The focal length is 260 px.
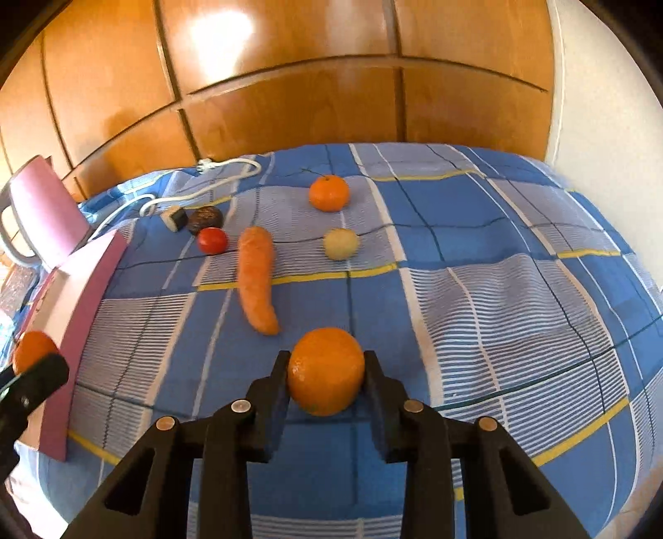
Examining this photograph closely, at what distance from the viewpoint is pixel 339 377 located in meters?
0.10

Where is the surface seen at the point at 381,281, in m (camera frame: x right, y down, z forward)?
(0.040, -0.006, 0.178)

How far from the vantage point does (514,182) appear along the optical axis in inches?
10.42

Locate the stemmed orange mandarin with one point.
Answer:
[31, 348]

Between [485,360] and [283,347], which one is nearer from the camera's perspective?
[485,360]

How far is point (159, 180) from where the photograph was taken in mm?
396

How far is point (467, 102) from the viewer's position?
32.4cm

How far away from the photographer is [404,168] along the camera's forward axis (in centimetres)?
30.0

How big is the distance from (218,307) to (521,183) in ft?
1.33

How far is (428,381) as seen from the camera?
0.12 metres

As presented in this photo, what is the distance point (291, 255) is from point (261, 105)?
0.33 m

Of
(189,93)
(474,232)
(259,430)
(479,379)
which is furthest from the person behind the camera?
(189,93)

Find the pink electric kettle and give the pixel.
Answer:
(37, 212)

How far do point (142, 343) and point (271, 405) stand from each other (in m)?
0.15

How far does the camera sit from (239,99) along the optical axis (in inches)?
13.11

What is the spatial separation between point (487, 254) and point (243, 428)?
0.682 ft

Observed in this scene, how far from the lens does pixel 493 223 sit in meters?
0.20

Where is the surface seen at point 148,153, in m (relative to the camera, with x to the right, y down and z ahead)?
(-0.368, -0.282, 0.376)

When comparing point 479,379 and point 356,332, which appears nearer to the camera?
point 479,379
